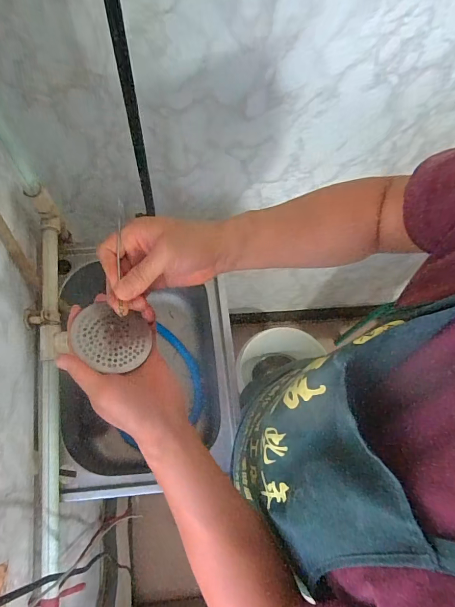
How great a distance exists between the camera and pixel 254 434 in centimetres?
42.6

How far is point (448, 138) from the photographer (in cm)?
76.0

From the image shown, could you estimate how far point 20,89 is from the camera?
1.866 feet

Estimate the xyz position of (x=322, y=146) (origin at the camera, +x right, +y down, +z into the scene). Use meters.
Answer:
(0.160, -0.264, 0.735)

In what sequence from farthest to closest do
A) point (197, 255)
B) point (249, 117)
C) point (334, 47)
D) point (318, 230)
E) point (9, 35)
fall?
point (249, 117)
point (334, 47)
point (9, 35)
point (318, 230)
point (197, 255)

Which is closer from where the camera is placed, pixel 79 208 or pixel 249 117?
pixel 249 117

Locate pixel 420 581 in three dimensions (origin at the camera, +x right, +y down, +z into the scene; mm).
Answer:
(107, 156, 188)

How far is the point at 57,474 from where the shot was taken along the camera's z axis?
0.530 metres

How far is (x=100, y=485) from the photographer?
1.766 ft

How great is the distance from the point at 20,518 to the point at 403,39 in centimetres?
85.9

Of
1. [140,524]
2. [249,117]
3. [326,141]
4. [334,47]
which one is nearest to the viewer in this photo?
[334,47]

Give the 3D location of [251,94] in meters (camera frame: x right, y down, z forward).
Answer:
(0.028, -0.300, 0.623)

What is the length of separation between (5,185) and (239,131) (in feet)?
1.304

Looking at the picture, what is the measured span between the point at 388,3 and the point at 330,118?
0.510 feet

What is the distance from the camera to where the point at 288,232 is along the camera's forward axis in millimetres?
418

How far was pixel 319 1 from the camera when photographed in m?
0.531

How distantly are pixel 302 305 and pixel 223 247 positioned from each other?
1071 millimetres

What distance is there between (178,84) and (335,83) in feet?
0.759

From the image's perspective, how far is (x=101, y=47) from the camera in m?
0.550

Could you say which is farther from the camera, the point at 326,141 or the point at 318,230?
the point at 326,141

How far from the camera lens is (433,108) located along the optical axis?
2.299ft

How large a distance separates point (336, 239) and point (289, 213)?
66mm

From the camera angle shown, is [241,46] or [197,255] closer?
[197,255]
